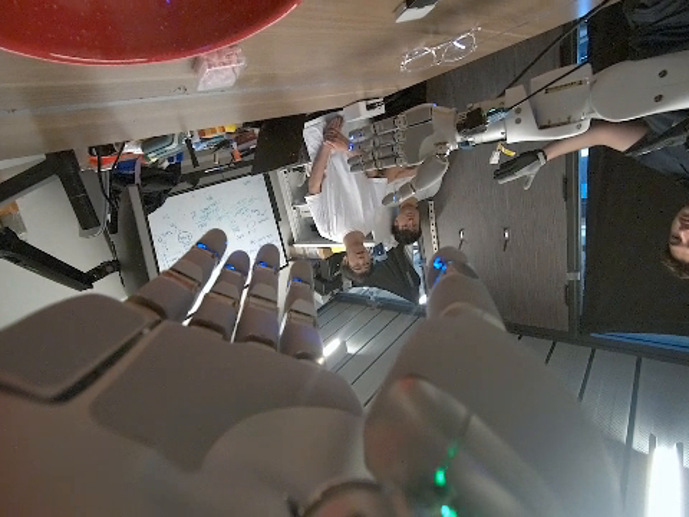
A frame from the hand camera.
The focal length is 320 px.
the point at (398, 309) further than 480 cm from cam No
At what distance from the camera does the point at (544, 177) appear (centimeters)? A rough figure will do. It's roughly 215 cm from the lens.
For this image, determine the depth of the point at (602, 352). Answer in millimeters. Roughly 2151 mm from the viewpoint.
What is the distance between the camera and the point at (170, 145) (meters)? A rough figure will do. I'd estimate 0.79 m.
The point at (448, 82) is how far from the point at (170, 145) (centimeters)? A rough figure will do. Straight line: 198 cm.
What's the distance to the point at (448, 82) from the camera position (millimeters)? I'd say 2193 mm.
